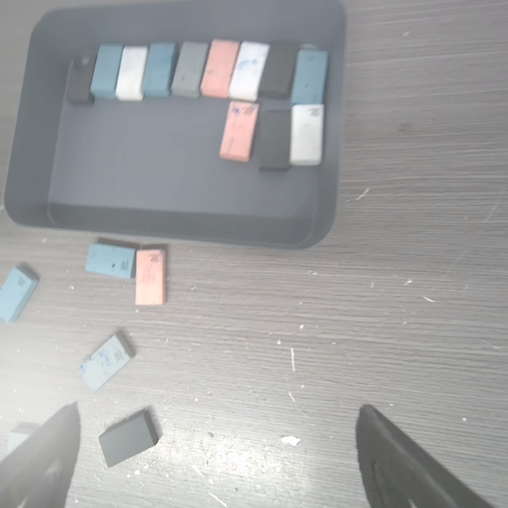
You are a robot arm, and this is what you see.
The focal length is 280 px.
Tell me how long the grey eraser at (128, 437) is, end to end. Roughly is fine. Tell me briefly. Around 47 millimeters long.
